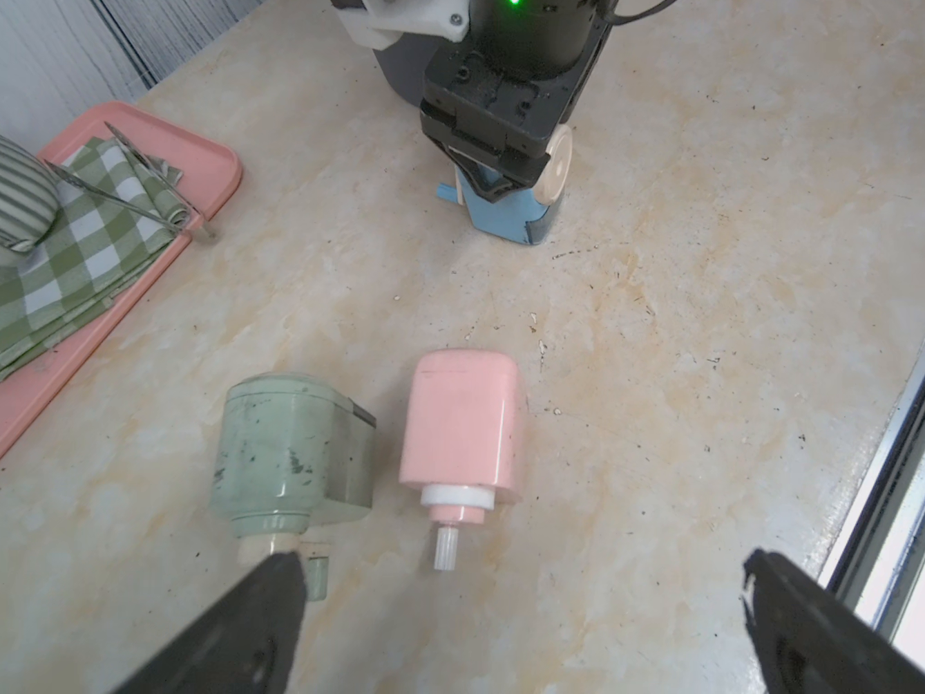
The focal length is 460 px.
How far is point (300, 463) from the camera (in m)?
0.220
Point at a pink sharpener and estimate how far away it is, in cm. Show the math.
Location: (468, 395)
Endpoints: (453, 566), (470, 349)
Size in pixels = √((470 − 453)² + (566 − 349)²) = 218 px
Actual size ≈ 11.5 cm
Distance from the camera = focal length × actual size / size in pixels = 460 × 11.5 / 218 = 24.3 cm
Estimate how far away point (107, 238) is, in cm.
38.8
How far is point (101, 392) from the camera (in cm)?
33.9
